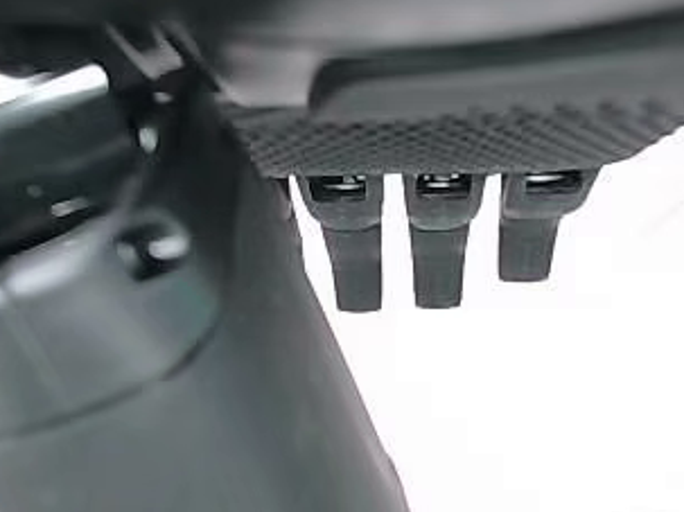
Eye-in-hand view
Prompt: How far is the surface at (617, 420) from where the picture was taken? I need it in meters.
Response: about 0.454 meters

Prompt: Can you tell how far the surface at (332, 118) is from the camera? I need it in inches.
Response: about 2.7 inches

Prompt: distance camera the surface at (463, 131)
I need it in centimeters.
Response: about 8.7 centimeters

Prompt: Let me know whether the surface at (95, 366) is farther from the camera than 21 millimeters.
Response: yep

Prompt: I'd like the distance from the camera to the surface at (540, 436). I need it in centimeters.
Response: about 47.0 centimeters

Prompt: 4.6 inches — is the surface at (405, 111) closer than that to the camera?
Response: yep

